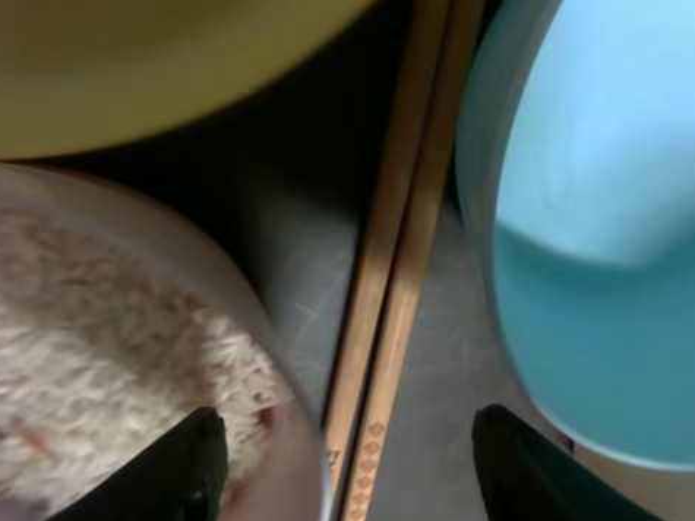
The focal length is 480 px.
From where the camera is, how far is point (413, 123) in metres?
0.102

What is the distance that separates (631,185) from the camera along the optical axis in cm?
11.9

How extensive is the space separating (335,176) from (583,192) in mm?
62

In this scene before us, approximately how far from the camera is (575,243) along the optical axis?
0.407 ft

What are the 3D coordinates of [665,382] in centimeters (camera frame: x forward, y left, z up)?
(10.8, -7.3, -2.8)

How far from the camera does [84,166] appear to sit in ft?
0.324

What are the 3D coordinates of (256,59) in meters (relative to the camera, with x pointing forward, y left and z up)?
(0.093, 0.018, 0.040)

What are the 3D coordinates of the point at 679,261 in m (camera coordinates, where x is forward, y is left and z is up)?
(0.127, -0.089, 0.000)

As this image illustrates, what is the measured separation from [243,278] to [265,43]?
0.050 metres

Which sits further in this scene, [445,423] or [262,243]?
[445,423]

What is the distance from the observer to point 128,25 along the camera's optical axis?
88 millimetres

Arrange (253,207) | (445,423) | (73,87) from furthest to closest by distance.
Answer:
(445,423) > (253,207) > (73,87)

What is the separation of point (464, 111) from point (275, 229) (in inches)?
1.93

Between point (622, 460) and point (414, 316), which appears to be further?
point (414, 316)

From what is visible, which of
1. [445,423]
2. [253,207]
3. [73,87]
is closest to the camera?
[73,87]

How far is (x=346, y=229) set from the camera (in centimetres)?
11.4

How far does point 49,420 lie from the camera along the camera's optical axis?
0.117 metres

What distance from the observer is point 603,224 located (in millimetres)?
123

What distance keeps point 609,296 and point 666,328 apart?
1.5cm

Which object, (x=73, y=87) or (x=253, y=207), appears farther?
(x=253, y=207)

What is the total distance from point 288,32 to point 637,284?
0.358 ft

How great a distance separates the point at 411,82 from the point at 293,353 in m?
0.073

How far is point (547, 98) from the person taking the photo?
10.6 centimetres
